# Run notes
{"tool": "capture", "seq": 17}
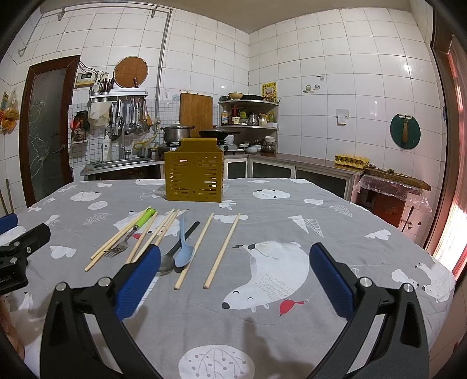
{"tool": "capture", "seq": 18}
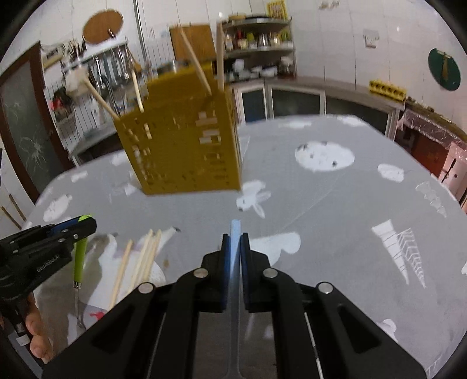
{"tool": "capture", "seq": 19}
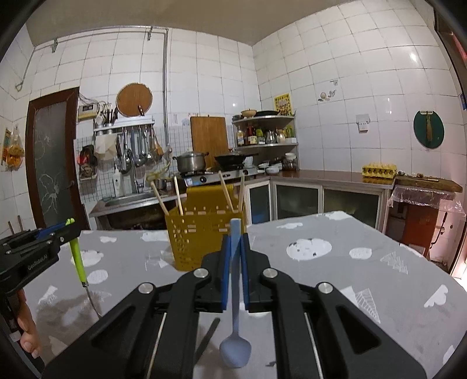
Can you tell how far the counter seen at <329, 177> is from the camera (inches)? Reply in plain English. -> The camera depth at the counter seen at <329, 177> is 51.0 inches.
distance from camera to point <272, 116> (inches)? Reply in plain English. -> The range from the camera to point <272, 116> is 74.1 inches.
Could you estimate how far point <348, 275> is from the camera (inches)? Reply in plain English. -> The camera sees point <348, 275> at a depth of 10.3 inches.
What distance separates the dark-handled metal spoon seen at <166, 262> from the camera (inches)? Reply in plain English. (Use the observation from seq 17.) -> The distance from the camera to the dark-handled metal spoon seen at <166, 262> is 8.8 inches.
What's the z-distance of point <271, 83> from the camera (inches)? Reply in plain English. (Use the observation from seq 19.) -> The camera depth at point <271, 83> is 82.3 inches.
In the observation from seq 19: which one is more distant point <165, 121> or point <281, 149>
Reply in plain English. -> Given point <165, 121> and point <281, 149>, the farther one from the lens is point <281, 149>.
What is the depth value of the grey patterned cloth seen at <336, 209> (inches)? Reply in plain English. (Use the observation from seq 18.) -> Looking through the camera, the grey patterned cloth seen at <336, 209> is about 7.4 inches away.
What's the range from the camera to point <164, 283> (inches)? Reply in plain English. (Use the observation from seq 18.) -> The depth of point <164, 283> is 5.9 inches.
